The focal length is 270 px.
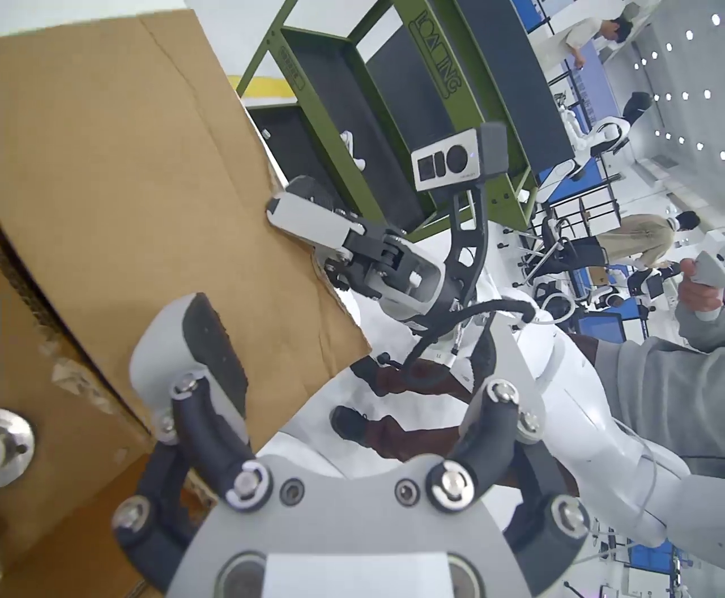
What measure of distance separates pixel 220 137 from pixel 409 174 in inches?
37.74

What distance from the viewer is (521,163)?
0.77 meters

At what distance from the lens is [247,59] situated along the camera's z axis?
1.13 meters

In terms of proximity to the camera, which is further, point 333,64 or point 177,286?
point 333,64

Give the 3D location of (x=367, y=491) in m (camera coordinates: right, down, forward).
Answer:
(0.003, 0.041, 0.056)

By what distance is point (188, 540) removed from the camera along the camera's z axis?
61 millimetres

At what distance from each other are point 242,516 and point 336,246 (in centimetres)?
13.3

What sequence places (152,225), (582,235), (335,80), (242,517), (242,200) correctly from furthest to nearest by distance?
(582,235), (335,80), (242,200), (152,225), (242,517)

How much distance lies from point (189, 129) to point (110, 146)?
1.55 inches

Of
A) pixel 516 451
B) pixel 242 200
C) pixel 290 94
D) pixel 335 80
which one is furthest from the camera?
pixel 290 94

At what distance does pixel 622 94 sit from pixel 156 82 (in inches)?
193.20

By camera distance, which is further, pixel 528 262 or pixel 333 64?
pixel 528 262

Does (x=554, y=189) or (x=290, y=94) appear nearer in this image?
(x=290, y=94)

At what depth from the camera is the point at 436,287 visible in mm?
184

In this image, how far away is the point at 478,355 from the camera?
0.11 metres

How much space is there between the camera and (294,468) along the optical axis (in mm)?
61

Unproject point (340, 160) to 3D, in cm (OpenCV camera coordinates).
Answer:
(-3.4, -39.0, 74.1)

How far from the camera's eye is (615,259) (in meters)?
2.87

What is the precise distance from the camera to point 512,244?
314.3cm

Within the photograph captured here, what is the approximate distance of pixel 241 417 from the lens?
0.09 m

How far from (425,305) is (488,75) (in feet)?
2.90

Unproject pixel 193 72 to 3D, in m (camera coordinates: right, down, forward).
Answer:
(-0.089, -0.127, 0.140)
